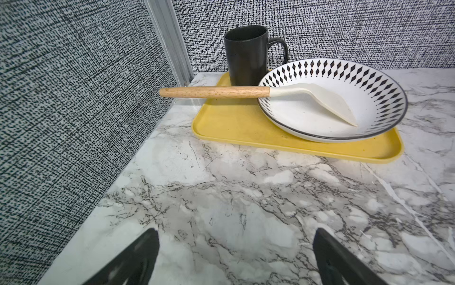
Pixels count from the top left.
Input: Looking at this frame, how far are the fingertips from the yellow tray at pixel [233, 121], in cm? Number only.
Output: 20.2
